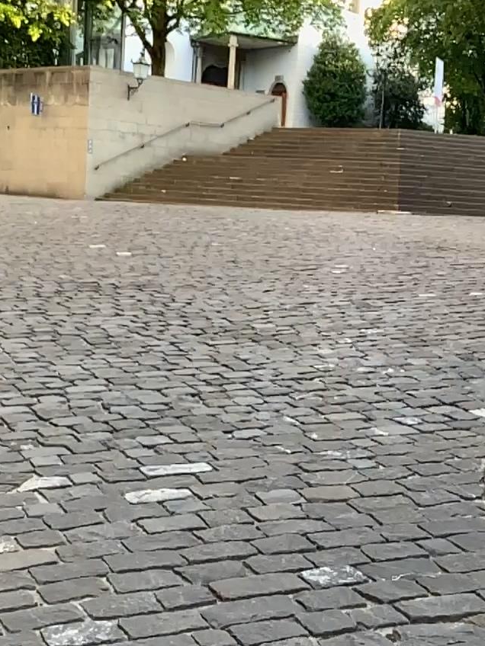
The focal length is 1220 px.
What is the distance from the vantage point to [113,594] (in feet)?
11.1

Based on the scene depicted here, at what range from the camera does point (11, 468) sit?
4.47 m

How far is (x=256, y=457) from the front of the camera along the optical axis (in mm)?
4778

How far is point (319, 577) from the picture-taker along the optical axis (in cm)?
361
